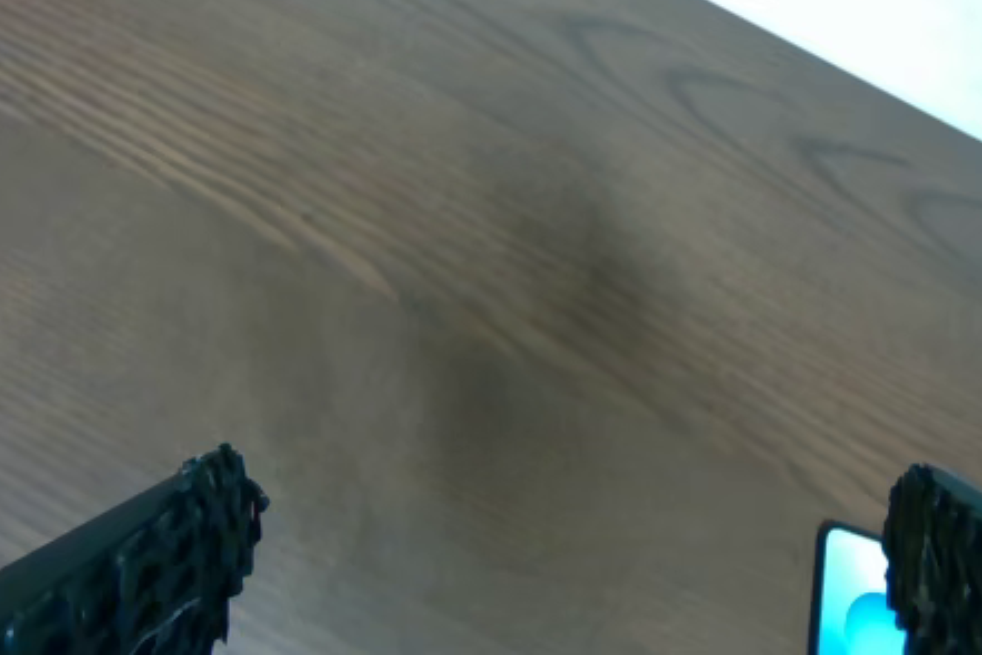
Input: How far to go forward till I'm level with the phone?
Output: Looks like 18.6 cm.
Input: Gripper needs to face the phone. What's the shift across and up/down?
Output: I'd say 15.2 cm to the right and 27.1 cm down.
